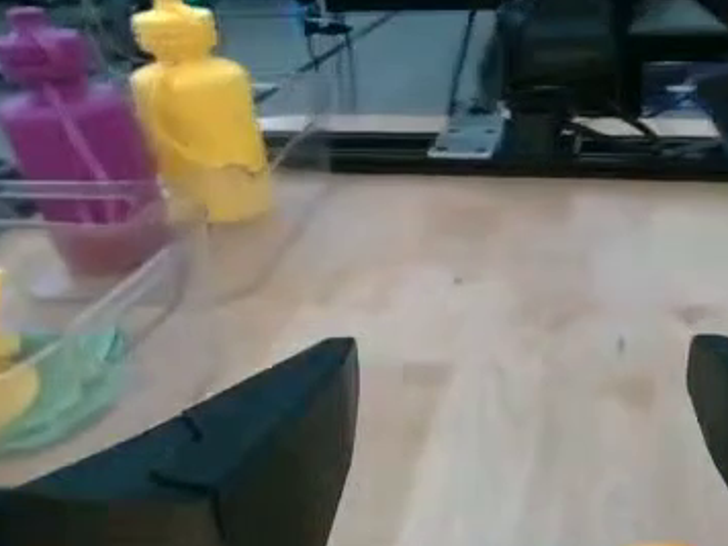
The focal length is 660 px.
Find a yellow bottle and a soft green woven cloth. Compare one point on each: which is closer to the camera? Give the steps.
Yellow bottle: pixel (193, 88), depth: about 49.8 cm
Soft green woven cloth: pixel (33, 430), depth: about 34.3 cm
Compare the depths: 34.3 < 49.8
Closer: soft green woven cloth
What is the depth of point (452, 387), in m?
0.371
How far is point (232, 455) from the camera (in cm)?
6.4
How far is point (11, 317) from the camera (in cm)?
44.2
